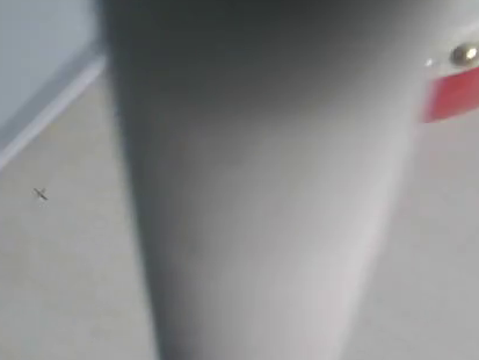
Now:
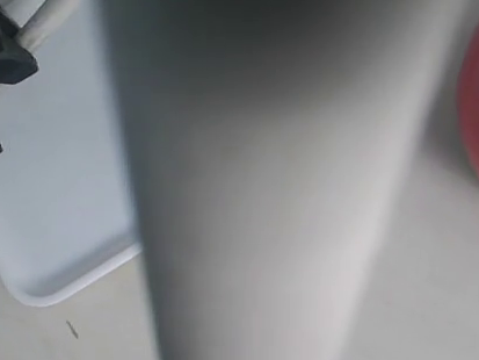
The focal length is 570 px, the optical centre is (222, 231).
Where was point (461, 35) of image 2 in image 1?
out of view
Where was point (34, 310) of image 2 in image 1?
out of view
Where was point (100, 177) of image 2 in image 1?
out of view
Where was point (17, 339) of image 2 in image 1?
out of view
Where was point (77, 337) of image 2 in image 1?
out of view
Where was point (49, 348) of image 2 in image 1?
out of view
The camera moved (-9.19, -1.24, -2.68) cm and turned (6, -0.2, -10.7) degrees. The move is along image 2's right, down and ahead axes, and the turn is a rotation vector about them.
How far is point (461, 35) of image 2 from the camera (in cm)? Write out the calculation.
Same point in image 1: out of view, so can't triangulate
Depth by eye ≈ 33.2 cm
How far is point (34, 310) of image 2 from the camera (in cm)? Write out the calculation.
Same point in image 1: out of view, so can't triangulate
Depth by eye ≈ 38.2 cm
